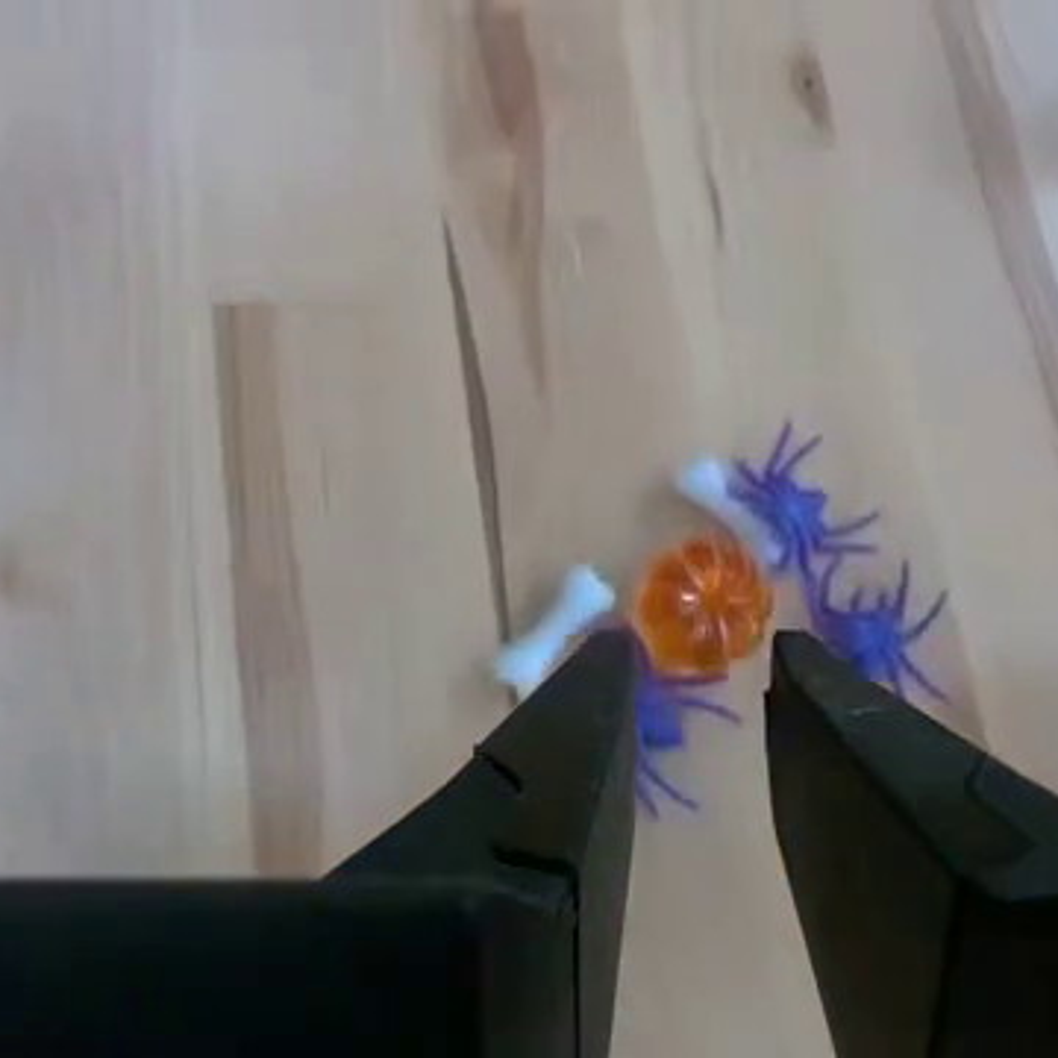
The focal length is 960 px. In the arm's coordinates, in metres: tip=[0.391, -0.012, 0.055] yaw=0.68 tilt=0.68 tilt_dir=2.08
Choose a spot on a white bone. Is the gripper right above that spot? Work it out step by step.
White bone: at (586, 601)
Spot straight below the gripper: (637, 737)
Offset right in the picture ≈ -0.010 m
Offset up in the picture ≈ 0.023 m
Picture right, in the arm's axes = (cos(yaw), sin(yaw)) = (cos(0.68), sin(0.68)) = (0.778, 0.629)
Picture up, in the arm's axes = (-sin(yaw), cos(yaw)) = (-0.629, 0.778)
Move = offset right × picture right + offset up × picture up = -0.010 × (0.778, 0.629) + 0.023 × (-0.629, 0.778) = (-0.022, 0.012) m
Target = tip + move = (0.391, -0.012) + (-0.022, 0.012) = (0.369, 0.000) m
Distance to move = √((-0.022)² + 0.012²) = 0.025 m
Lined up (within 0.02 m)? 0.025 ≥ 0.02, so no
